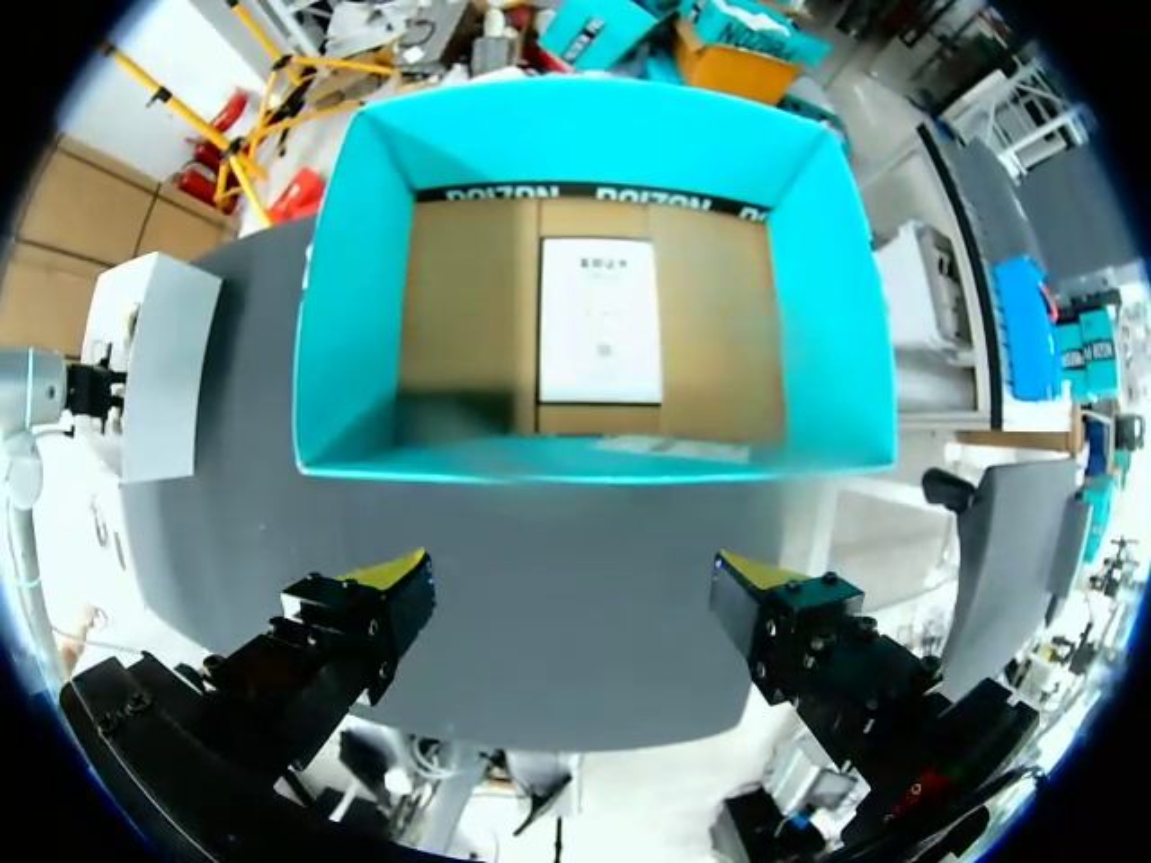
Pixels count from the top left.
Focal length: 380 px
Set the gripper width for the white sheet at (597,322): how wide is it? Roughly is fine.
112 millimetres
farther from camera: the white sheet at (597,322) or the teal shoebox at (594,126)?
the white sheet
